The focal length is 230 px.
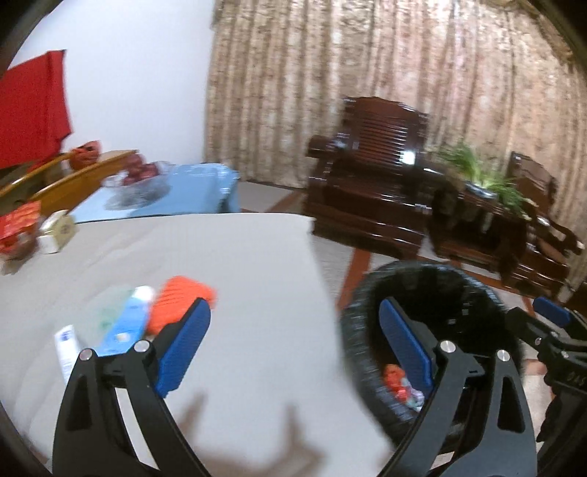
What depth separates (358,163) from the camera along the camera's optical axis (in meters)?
1.668

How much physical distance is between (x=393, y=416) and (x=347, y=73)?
2.155 metres

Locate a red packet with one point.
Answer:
(18, 228)

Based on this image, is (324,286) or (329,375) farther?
(324,286)

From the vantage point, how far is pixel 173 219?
51.6 cm

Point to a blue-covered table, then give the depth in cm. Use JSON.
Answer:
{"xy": [191, 191], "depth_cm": 68.6}

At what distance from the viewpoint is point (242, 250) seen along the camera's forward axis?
0.434 metres

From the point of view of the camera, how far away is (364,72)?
1.461m

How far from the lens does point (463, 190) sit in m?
1.177

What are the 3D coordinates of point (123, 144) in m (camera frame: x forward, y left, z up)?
(1.320, 1.411, 0.795)

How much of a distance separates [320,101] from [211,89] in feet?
4.180

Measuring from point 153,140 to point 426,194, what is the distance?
2216 millimetres

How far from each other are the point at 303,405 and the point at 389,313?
0.178m

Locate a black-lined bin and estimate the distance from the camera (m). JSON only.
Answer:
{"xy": [422, 290], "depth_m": 0.382}

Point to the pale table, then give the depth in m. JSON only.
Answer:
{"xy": [239, 264], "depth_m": 0.395}

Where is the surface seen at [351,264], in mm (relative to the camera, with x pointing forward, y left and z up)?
(1255, -319, -132)

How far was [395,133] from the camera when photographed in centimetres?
152.1

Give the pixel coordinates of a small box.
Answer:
[61, 229]

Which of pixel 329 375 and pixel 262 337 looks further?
pixel 262 337

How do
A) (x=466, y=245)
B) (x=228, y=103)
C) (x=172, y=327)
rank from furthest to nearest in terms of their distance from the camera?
1. (x=228, y=103)
2. (x=466, y=245)
3. (x=172, y=327)

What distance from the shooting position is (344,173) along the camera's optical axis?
160.0 cm

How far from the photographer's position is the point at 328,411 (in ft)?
0.625
